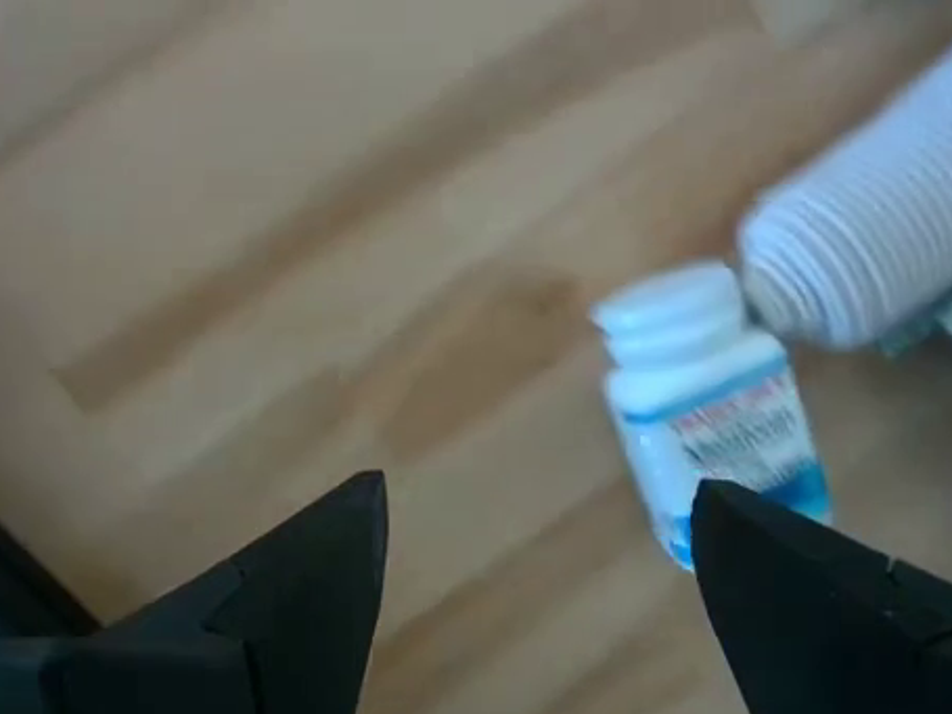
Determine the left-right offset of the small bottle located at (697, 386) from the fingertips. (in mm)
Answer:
52 mm right
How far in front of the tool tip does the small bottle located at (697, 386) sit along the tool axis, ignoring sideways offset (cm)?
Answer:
8.5 cm
